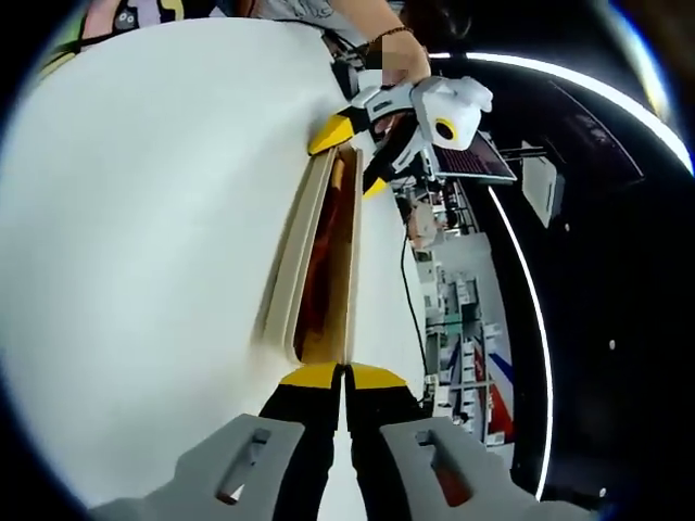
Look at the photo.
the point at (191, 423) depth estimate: 6.5 centimeters
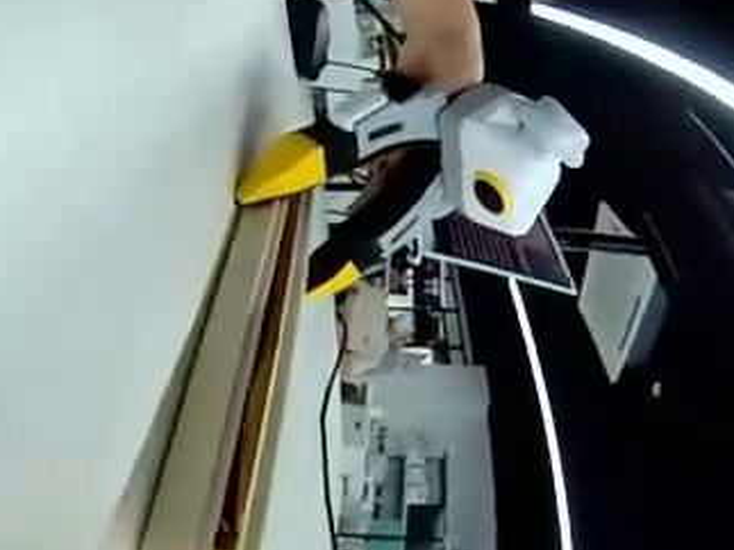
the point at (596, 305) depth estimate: 338.2 centimeters
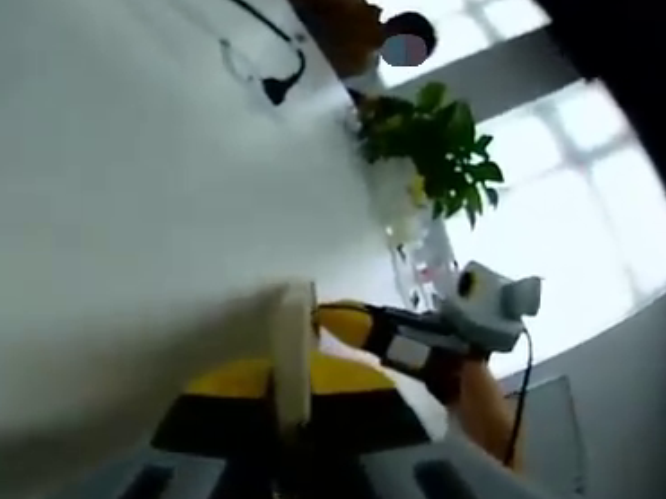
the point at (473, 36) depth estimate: 270.1 centimeters
